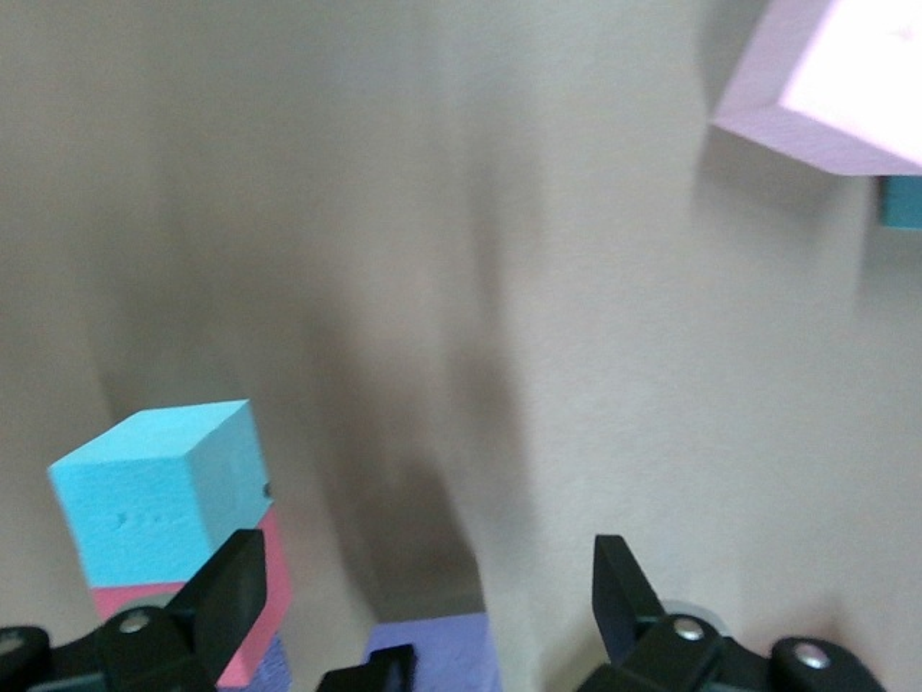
Query: In this wrist photo, which way must the pink block @ (824, 90) be shifted sideways to sit at the horizontal centre? Answer in JSON.
Result: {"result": "left"}
Query: Based on this camera view, which vertical direction (down or up) decreases the gripper's distance from the pink block @ (824, 90)? Answer in JSON.
Result: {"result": "up"}
Query: Toward the pink block @ (824, 90) in the image: is the light blue block @ (901, 209) moved up or down? Answer in JSON.
Result: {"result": "up"}
Query: Should the robot move its gripper left or right to line up with the light blue block @ (901, 209)? Answer in JSON.
Result: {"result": "right"}
